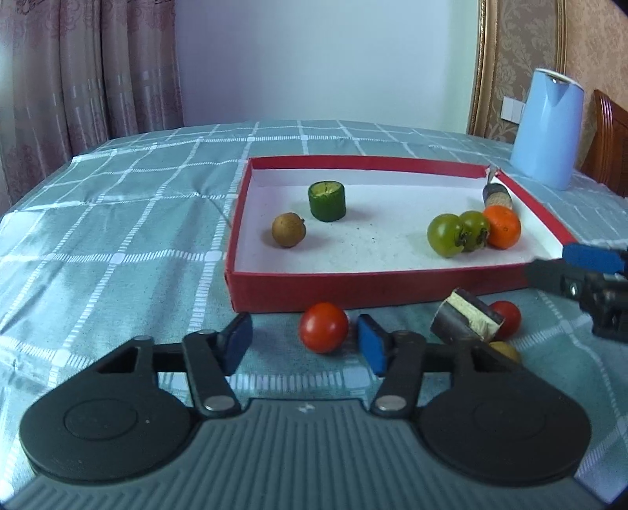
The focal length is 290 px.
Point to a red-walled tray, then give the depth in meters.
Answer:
(353, 285), 0.163 meters

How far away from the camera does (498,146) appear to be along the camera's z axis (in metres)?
0.61

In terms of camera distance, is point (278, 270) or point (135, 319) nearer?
point (135, 319)

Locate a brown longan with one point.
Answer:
[289,230]

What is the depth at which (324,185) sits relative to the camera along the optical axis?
25.2 centimetres

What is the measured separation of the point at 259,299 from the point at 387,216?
161mm

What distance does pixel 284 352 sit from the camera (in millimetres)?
154

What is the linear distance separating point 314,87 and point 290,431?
3.891 ft

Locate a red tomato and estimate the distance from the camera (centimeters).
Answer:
[324, 328], 14.4 centimeters

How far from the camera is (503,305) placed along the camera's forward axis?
15.4 cm

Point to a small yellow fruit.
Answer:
(506, 351)

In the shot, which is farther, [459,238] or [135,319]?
[459,238]

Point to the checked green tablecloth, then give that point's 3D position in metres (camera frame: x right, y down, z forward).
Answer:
(118, 220), at (-0.196, -0.030, 0.260)

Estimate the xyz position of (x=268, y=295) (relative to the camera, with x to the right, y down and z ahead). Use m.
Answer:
(-0.021, 0.026, 0.163)

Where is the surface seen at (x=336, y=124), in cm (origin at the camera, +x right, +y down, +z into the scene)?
(6.6, -26.6, 58.6)

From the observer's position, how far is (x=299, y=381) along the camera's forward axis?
13.9cm

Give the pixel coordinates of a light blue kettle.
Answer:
(548, 130)

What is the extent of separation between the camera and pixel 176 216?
0.27m

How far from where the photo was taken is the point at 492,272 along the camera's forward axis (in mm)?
169

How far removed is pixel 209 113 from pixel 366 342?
1294 millimetres

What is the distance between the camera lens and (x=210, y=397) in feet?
0.21

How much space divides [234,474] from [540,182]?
0.63 meters
